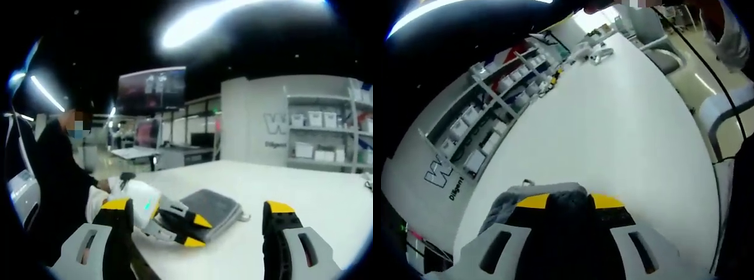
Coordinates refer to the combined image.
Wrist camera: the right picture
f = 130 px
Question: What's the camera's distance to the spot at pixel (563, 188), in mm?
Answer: About 120 mm.

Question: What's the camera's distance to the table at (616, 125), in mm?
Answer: About 189 mm.

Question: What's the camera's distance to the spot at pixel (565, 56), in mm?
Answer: About 1633 mm.

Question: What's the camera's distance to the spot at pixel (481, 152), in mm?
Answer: About 2076 mm.

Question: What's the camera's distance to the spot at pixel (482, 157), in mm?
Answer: About 2032 mm.

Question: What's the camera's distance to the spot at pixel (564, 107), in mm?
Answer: About 424 mm.

